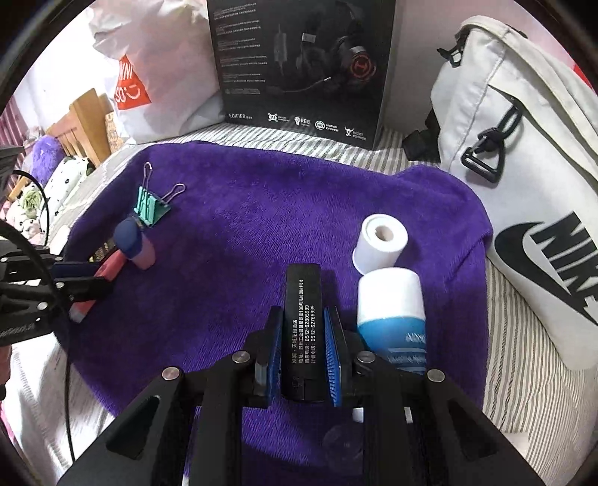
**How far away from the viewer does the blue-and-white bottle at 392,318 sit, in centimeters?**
~9.5 centimeters

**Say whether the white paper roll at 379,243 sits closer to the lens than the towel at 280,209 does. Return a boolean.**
True

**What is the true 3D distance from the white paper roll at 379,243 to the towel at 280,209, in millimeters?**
~85 millimeters

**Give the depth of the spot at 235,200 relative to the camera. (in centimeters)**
~18.5 centimeters

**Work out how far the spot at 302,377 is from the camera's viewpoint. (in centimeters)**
~9.4 centimeters

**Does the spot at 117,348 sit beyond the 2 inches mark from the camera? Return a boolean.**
True

